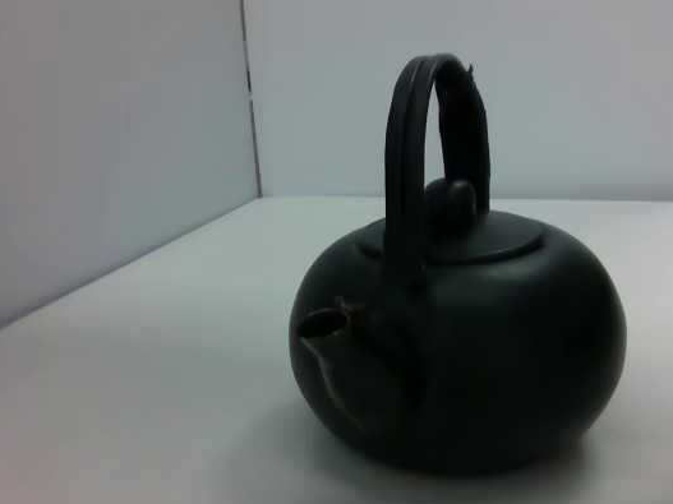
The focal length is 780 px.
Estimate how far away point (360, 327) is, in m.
0.24
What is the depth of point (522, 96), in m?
0.69
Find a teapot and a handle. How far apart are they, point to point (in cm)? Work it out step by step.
Teapot: pixel (459, 357), depth ≈ 26.6 cm
Handle: pixel (406, 153), depth ≈ 26.2 cm
Difference in the image plane ≈ 7.2 cm
Depth difference = 26.6 − 26.2 = 0.4 cm
Total distance = √(difference in the image plane² + depth difference²) = √(7.2² + 0.4²) = 7.2 cm
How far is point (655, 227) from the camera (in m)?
0.59
